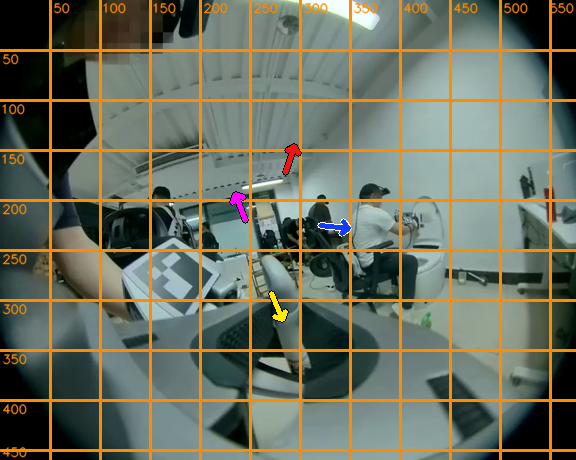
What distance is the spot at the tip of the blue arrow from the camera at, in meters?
2.56 meters

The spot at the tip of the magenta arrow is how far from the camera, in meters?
4.38 meters

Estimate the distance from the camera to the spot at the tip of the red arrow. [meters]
3.01 meters

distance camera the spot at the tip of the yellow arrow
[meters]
0.08 meters

